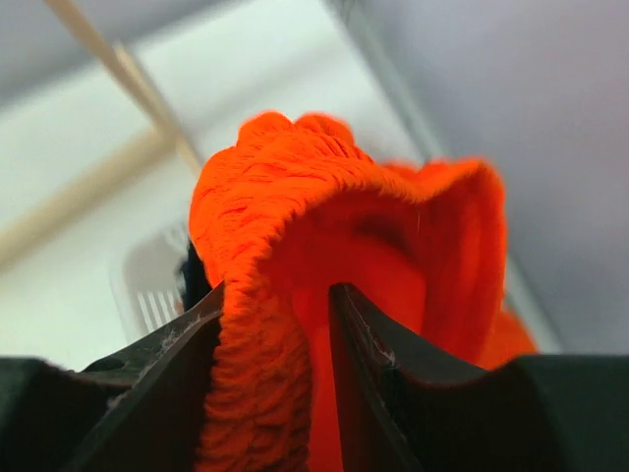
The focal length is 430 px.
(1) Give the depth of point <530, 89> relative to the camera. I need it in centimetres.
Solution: 33 centimetres.
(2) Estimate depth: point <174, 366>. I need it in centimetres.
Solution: 7 centimetres.
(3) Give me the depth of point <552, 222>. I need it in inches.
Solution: 15 inches.
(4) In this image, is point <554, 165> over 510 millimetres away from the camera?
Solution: No.
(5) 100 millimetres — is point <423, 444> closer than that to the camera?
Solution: Yes.
